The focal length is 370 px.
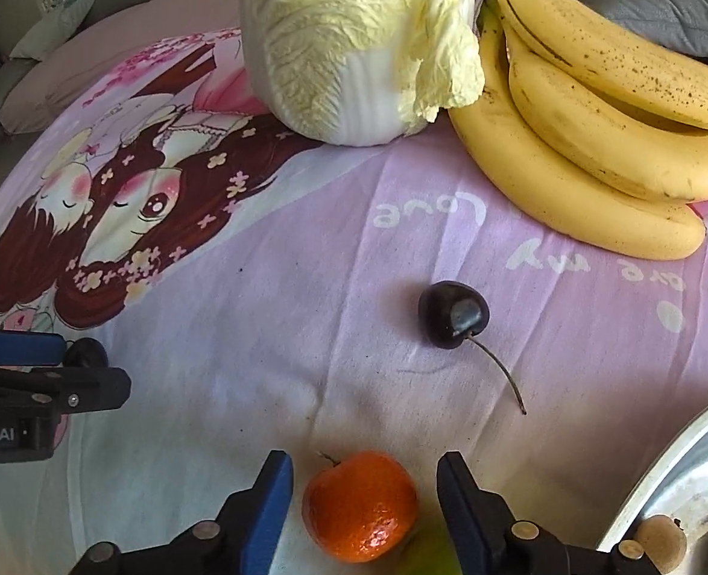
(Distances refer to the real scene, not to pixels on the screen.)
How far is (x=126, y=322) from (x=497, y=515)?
0.195 metres

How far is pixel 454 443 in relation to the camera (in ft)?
0.417

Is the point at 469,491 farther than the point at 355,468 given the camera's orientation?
No

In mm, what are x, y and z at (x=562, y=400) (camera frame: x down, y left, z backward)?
(42, -84, -127)

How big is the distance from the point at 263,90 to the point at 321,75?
4.7 cm

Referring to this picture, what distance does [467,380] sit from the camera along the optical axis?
0.138m

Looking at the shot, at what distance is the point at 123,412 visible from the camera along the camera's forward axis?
151 millimetres

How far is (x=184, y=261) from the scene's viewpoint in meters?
0.186

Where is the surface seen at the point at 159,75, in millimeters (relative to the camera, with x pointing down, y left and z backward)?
(-244, 207, -318)

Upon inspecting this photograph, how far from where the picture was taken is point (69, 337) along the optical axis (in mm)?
180

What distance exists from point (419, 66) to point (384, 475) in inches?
6.11

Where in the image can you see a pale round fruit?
(660, 540)

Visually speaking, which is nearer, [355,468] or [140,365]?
[355,468]

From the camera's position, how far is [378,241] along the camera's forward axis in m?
0.171

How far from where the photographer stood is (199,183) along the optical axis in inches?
8.41

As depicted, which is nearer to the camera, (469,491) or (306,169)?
(469,491)

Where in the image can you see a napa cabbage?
[354,28]

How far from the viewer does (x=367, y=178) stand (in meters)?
0.191

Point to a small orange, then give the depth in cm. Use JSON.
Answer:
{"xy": [360, 507], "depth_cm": 9.7}

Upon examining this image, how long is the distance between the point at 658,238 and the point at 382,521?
0.612 ft
